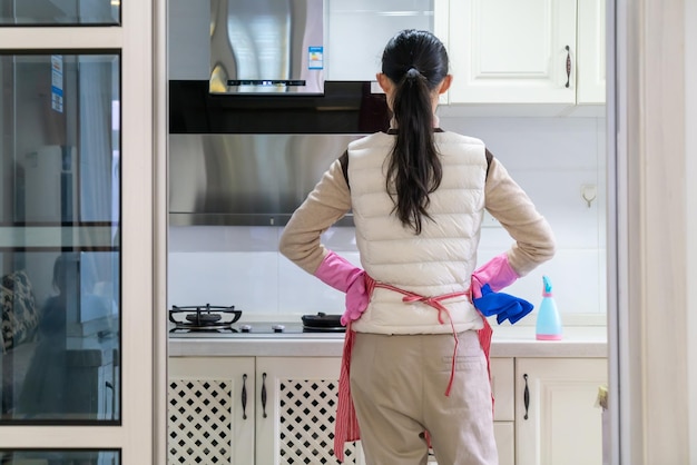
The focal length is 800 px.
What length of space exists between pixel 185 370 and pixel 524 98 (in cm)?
146

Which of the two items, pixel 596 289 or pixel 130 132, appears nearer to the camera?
pixel 130 132

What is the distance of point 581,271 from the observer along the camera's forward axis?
309cm

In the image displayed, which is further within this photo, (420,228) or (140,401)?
(420,228)

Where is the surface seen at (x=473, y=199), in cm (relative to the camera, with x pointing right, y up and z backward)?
(27, 7, -170)

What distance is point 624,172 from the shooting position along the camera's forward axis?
4.06 feet

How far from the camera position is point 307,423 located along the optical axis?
8.57 feet

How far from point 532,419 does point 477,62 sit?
1206mm

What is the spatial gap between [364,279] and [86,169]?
68 centimetres

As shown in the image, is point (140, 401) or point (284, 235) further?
point (284, 235)

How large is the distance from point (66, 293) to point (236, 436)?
1353mm

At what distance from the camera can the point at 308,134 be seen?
2.89 metres

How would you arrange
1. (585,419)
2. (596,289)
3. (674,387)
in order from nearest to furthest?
(674,387), (585,419), (596,289)

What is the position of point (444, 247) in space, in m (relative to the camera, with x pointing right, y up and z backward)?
(0.20, -0.03, -1.68)

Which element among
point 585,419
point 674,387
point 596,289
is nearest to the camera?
point 674,387

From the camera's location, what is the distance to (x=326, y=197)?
179 cm

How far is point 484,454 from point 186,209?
1.64 m

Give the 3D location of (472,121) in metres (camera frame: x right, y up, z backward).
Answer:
(0.48, 0.43, -3.09)

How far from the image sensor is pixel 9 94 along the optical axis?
1.35 metres

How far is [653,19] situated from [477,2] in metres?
1.61

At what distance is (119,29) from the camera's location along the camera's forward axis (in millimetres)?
1311

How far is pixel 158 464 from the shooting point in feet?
4.40

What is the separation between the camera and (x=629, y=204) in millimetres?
1229
